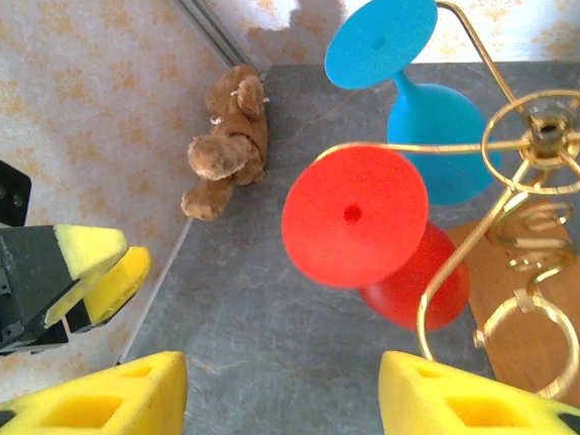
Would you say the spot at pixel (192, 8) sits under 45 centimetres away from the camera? No.
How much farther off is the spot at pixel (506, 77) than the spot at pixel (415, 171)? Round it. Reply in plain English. 38 centimetres more distance.
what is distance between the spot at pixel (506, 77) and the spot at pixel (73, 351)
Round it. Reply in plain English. Estimated: 84 centimetres.
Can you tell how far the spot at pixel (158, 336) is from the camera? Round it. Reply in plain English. About 68 centimetres from the camera.
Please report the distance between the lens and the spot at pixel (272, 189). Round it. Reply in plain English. Roughly 69 centimetres.
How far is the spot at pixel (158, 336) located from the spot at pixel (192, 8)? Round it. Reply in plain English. Around 59 centimetres, point to point.
